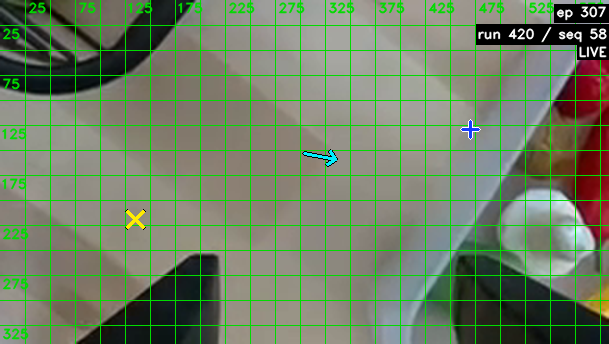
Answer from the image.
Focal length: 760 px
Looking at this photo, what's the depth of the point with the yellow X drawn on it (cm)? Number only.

24.3

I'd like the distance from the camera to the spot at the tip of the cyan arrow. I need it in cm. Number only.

25.9

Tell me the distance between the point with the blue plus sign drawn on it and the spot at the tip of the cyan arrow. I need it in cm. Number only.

5.1

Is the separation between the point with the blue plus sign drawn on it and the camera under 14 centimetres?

no

